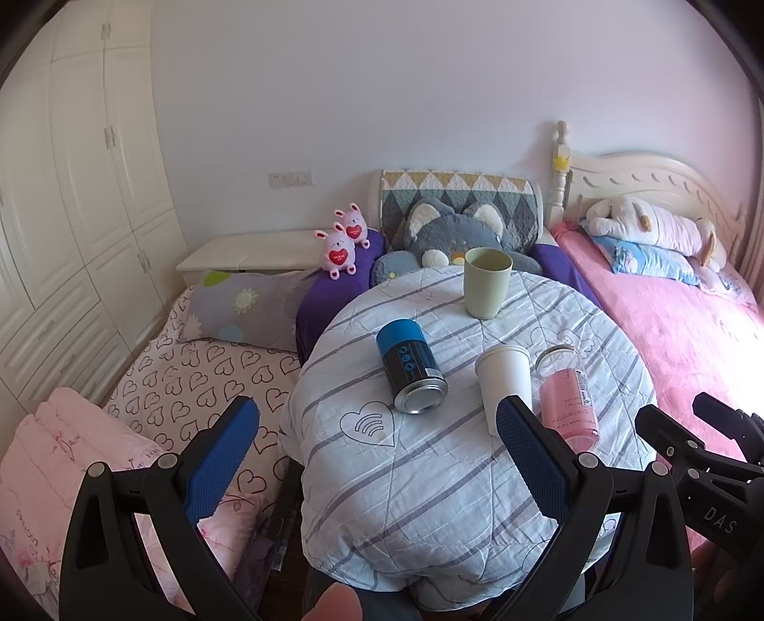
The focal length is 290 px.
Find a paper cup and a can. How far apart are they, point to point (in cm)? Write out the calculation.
Paper cup: at (502, 369), depth ≈ 31.6 cm
Can: at (415, 376), depth ≈ 32.2 cm
Difference across the image ≈ 10.4 cm
Depth difference = 32.2 - 31.6 = 0.6 cm
Total distance = √(difference across the image² + depth difference²) = √(10.4² + 0.6²) = 10.4 cm
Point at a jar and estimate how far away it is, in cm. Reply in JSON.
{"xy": [568, 412], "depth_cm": 25.6}
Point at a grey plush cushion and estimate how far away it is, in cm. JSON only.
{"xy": [253, 309], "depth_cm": 109.7}
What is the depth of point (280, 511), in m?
0.665
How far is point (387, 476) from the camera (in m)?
0.282
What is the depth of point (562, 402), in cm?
27.2
